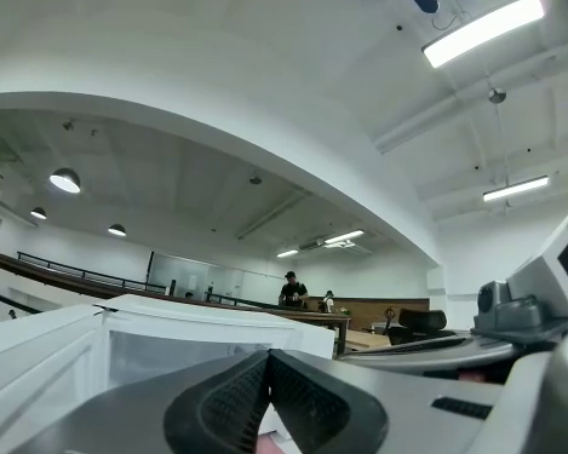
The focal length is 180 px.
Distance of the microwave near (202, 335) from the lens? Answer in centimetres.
It's about 23.1 cm away.
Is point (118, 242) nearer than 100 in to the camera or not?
Nope
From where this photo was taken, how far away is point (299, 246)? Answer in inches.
I'd say 212.0 in.
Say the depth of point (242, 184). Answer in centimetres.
Somewhere near 351.3 cm.
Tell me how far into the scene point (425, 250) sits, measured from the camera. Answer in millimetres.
I'd say 2910 mm.
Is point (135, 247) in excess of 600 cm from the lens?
Nope
